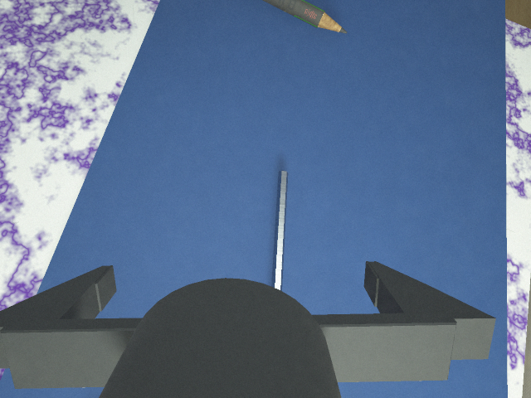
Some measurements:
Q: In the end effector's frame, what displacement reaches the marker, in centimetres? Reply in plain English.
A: 4.5 centimetres right, 13.6 centimetres up and 16.4 centimetres forward in the hand's frame.
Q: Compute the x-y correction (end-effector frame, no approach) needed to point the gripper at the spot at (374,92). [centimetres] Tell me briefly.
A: 9.8 centimetres right and 7.7 centimetres up, roughly.
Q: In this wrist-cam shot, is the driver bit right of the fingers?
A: Yes
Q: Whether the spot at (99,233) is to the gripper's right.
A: No
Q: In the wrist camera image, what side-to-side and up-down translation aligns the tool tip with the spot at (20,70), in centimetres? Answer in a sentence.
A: Shift it 14.9 centimetres left and 9.0 centimetres up.
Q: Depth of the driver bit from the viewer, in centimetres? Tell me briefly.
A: About 22.3 centimetres.
